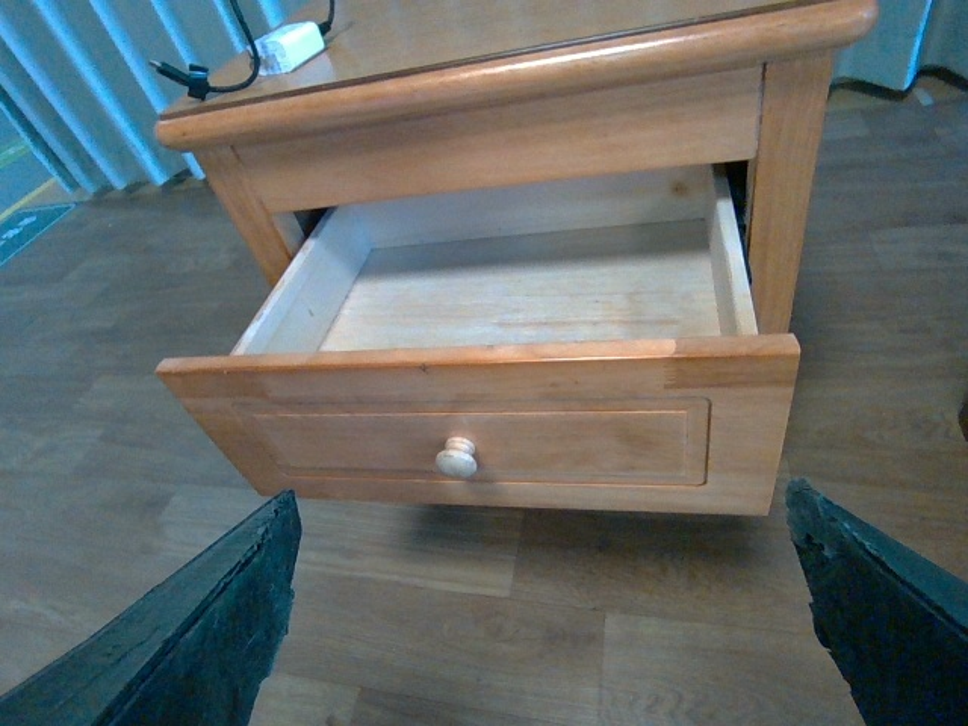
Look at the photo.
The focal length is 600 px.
fingertips to the drawer near x=499, y=439	0.258 meters
